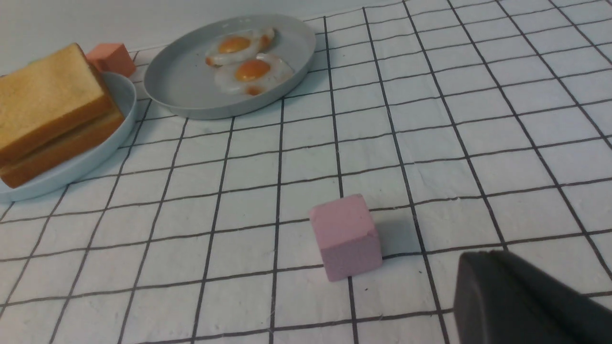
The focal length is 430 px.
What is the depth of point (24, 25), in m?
0.541
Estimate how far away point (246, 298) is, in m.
0.270
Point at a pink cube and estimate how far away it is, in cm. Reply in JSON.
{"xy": [341, 218], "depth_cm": 25.5}
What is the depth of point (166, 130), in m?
0.417
